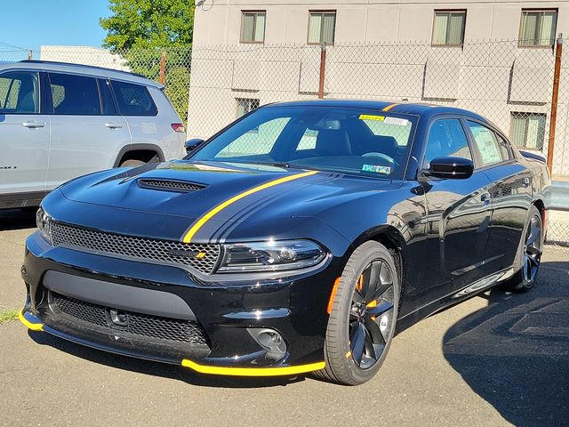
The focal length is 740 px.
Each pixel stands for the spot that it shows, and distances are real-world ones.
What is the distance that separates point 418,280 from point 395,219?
506 millimetres

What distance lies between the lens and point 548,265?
24.9 ft

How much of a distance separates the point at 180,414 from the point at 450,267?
6.78 feet

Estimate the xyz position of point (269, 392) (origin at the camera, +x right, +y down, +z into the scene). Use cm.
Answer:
(-7, 90, 369)

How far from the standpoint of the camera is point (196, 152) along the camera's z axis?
204 inches

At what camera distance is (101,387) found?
3670 millimetres

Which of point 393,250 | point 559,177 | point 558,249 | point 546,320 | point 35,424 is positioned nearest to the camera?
point 35,424

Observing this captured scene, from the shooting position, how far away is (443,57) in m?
22.0

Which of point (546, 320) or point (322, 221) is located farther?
point (546, 320)

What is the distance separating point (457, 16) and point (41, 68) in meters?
17.0

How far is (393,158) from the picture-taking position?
459 cm

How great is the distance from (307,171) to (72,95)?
431cm

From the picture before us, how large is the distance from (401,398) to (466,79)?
18999 millimetres

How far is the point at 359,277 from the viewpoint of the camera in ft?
12.0

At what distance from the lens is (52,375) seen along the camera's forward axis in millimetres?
3807

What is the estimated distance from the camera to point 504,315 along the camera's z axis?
5.55 metres

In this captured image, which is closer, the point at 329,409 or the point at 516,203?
the point at 329,409

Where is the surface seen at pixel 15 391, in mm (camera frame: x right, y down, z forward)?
(-1314, 871, 3592)

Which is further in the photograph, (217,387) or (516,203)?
(516,203)

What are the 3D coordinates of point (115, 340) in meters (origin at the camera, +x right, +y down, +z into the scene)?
(-0.80, 0.60, 3.48)

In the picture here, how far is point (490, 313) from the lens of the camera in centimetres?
559

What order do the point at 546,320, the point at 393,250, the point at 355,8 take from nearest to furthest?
the point at 393,250 < the point at 546,320 < the point at 355,8

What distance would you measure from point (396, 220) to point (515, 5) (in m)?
19.2
